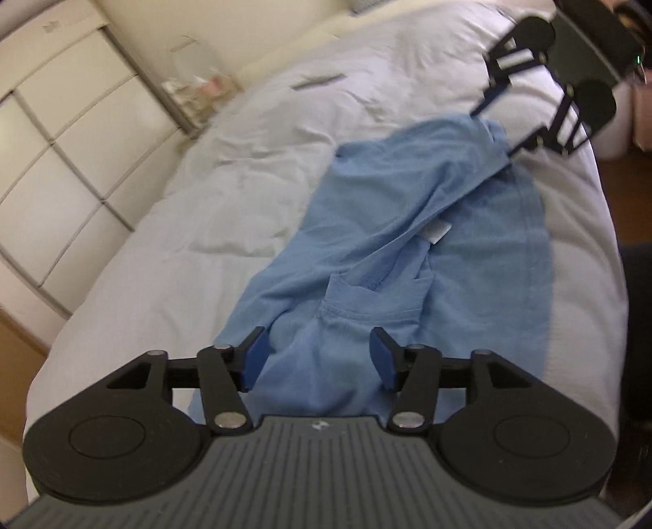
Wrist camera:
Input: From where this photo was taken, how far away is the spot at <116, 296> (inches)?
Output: 27.0 inches
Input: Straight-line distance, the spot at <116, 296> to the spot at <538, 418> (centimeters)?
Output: 87.7 centimeters
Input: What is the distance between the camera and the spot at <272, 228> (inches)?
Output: 17.1 inches
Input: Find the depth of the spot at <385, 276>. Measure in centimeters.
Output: 21.5 centimeters
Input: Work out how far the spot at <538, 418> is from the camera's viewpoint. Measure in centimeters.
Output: 5.2 centimeters
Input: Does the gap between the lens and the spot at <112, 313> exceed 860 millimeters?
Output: No
